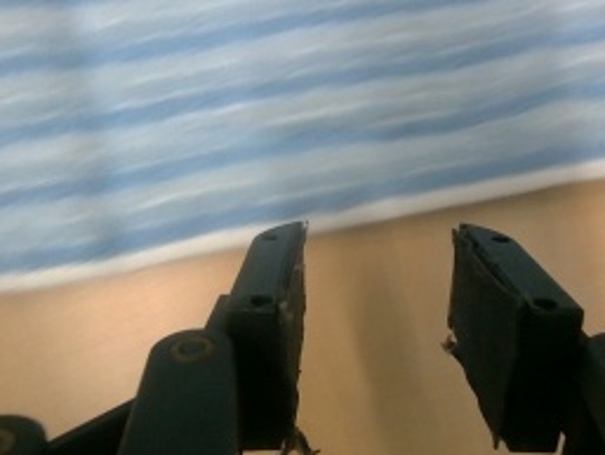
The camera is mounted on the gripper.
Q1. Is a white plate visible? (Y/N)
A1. N

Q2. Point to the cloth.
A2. (278, 104)

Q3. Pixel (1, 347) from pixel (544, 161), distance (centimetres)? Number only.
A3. 19.1

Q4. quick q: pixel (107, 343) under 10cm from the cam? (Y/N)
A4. N

